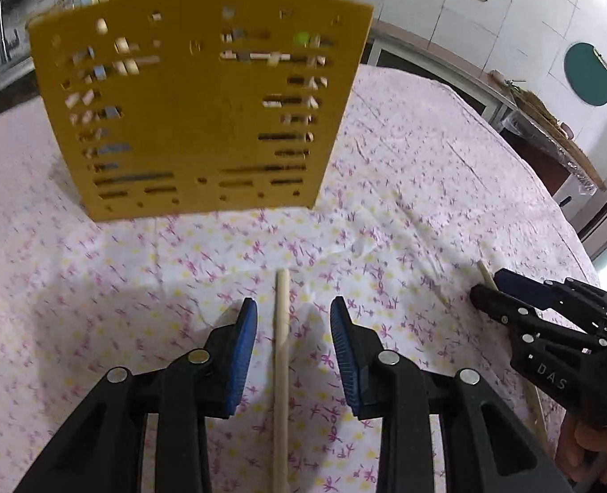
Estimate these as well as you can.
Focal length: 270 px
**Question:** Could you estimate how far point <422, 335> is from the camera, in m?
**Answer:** 0.145

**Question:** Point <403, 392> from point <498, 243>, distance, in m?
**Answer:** 0.210

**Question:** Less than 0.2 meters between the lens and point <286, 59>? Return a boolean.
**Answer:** true

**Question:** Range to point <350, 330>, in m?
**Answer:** 0.097

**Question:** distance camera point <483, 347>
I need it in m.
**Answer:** 0.147

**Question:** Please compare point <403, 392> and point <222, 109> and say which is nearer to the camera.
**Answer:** point <403, 392>

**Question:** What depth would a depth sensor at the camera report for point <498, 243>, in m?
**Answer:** 0.205

